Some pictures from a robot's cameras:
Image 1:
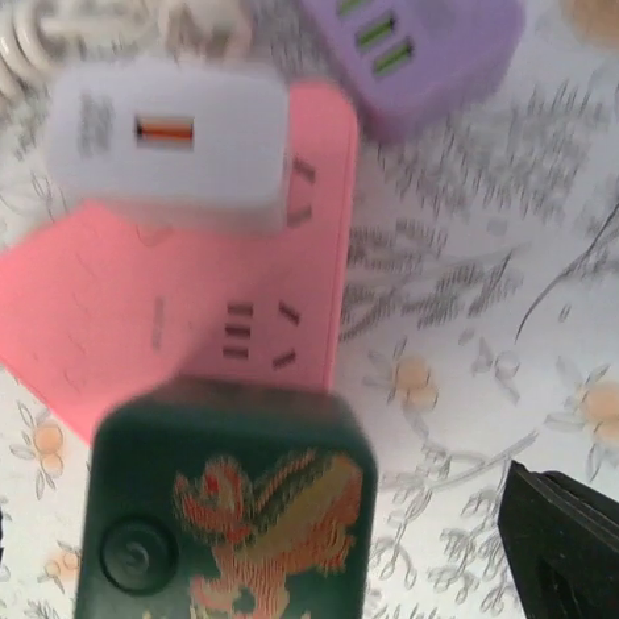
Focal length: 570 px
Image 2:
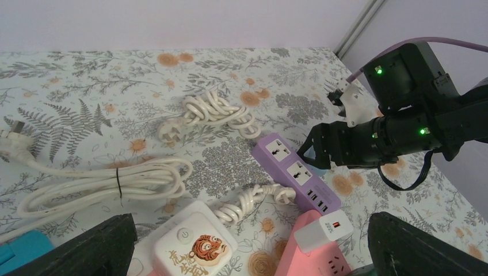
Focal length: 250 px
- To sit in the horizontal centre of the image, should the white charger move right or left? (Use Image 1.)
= right
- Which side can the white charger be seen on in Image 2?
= right
